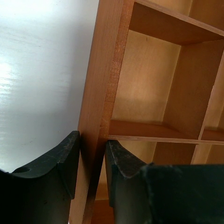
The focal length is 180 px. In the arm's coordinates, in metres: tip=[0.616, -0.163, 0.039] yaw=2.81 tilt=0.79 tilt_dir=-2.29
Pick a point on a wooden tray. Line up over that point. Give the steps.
Wooden tray: at (94, 70)
Where the gripper would land: (87, 131)
Offset right in the image ≈ -0.001 m
Offset up in the image ≈ 0.050 m
Image right, in the arm's axes = (cos(yaw), sin(yaw)) = (cos(2.81), sin(2.81)) = (-0.946, 0.326)
Image up, in the arm's axes = (-sin(yaw), cos(yaw)) = (-0.326, -0.946)
Move = offset right × image right + offset up × image up = -0.001 × (-0.946, 0.326) + 0.050 × (-0.326, -0.946) = (-0.015, -0.048) m
Goal = tip + move = (0.616, -0.163) + (-0.015, -0.048) = (0.601, -0.211) m
Distance to move = √((-0.015)² + (-0.048)²) = 0.050 m
Lined up to begin with (within 0.02 m)? 0.050 ≥ 0.02, so no
